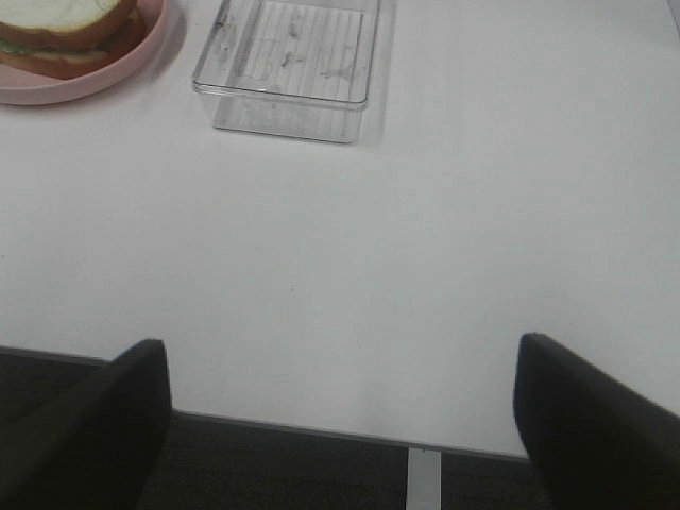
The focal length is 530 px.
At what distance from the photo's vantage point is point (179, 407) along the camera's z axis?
0.115 meters

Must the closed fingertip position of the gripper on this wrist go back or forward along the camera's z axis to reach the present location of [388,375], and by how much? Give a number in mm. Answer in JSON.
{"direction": "forward", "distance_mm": 209}

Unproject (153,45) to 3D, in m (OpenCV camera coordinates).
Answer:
(-0.158, -0.161, 0.454)

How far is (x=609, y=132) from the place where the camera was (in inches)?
17.47

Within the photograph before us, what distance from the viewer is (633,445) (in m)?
0.076

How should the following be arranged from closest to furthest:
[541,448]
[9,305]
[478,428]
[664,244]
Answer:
1. [541,448]
2. [478,428]
3. [9,305]
4. [664,244]

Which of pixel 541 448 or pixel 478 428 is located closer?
pixel 541 448

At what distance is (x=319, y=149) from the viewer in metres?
0.425

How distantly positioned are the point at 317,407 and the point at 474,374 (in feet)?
0.326

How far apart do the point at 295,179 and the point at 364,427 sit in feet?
0.622

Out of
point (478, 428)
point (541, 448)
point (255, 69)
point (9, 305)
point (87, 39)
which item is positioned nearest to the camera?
point (541, 448)

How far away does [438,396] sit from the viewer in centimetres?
32.3

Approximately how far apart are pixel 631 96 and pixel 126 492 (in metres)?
0.502

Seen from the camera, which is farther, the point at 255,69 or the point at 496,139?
the point at 255,69

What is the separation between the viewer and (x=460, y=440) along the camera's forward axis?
1.020ft

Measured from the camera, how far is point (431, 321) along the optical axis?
13.75 inches

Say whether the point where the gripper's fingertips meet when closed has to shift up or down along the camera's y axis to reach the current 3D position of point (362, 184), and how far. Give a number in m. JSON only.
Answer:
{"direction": "up", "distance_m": 0.070}

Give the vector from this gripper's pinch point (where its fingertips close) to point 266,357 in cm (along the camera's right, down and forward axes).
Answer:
(-4.7, 4.5, 21.3)

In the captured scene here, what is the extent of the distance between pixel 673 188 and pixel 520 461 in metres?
0.248

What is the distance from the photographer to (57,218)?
1.256 ft

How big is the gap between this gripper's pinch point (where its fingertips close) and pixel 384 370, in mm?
219

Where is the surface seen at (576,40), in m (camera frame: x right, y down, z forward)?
(0.222, -0.183, 0.504)

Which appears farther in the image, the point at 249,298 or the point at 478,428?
the point at 249,298

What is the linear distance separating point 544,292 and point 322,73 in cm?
26.1

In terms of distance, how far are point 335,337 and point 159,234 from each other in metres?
0.146

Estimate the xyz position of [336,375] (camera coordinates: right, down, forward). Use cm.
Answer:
(-0.2, 8.7, 32.8)

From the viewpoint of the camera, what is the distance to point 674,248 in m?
0.385
